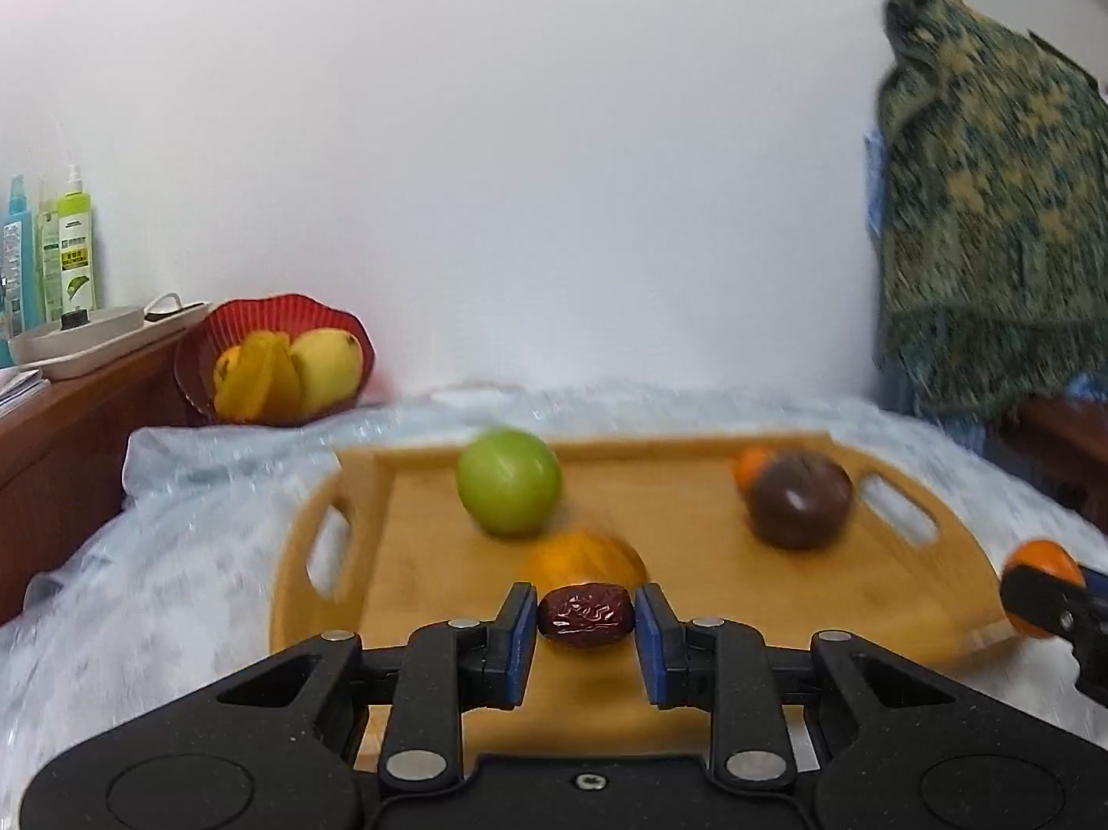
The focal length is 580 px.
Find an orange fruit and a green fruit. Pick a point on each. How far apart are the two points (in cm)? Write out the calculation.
Orange fruit: at (585, 559), depth ≈ 23.4 cm
Green fruit: at (509, 480), depth ≈ 30.7 cm
Difference in the image plane ≈ 5.0 cm
Depth difference = 30.7 - 23.4 = 7.3 cm
Distance = sqrt(difference in the image plane^2 + depth difference^2) = sqrt(5.0^2 + 7.3^2) = 8.8 cm
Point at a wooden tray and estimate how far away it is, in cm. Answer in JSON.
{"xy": [865, 612], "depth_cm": 27.4}
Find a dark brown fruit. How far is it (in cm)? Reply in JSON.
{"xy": [801, 500], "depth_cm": 30.9}
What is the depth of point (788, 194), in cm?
71.3
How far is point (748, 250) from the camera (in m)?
0.736
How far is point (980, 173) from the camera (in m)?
0.610
